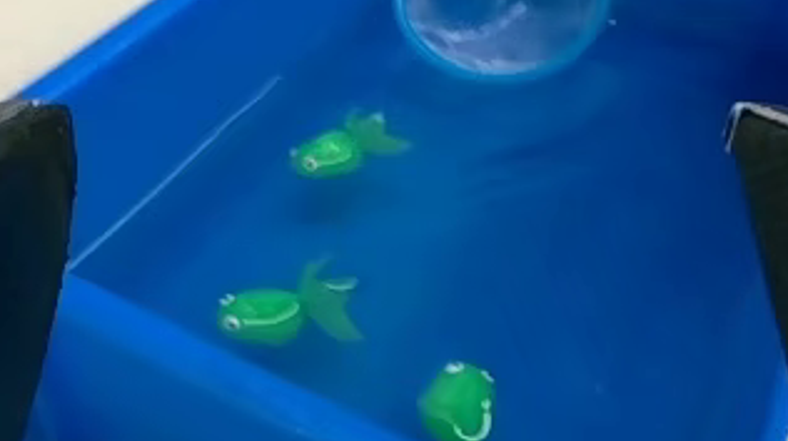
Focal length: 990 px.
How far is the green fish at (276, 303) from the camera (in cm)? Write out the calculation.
Actual span ≈ 3.5 cm
Edges: (219, 307), (349, 299)
Apparent span = √((349 - 219)² + (307 - 299)²) = 130 px
Distance from the camera = focal length · actual span / apparent span = 990 · 3.5 / 130 = 26.7 cm
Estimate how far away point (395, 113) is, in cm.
33.0
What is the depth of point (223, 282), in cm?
27.2
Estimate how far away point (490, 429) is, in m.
0.238
